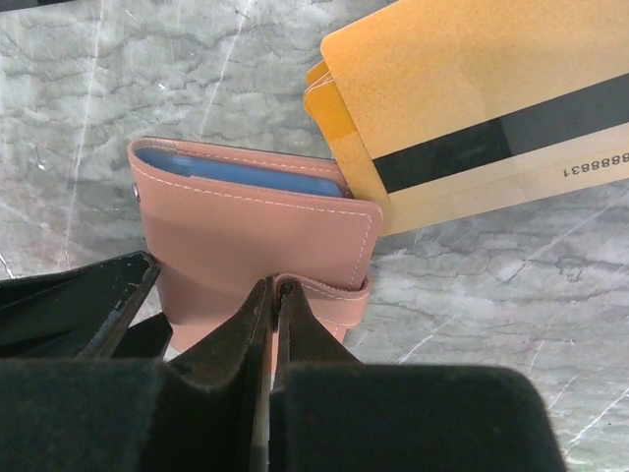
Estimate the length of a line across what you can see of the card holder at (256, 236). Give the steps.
Real size ≈ 8.3 cm
Opposite edges: (147, 245), (380, 230)
Size in pixels = √((380 - 147)² + (245 - 230)²) = 233 px
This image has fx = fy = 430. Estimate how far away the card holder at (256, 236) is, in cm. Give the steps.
Depth = focal length · real size / size in pixels = 430 · 8.3 / 233 = 15.3 cm
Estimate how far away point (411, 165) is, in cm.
11.9
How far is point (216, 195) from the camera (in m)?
0.14
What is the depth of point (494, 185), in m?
0.12
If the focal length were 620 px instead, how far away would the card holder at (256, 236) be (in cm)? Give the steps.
Depth = focal length · real size / size in pixels = 620 · 8.3 / 233 = 22.1 cm
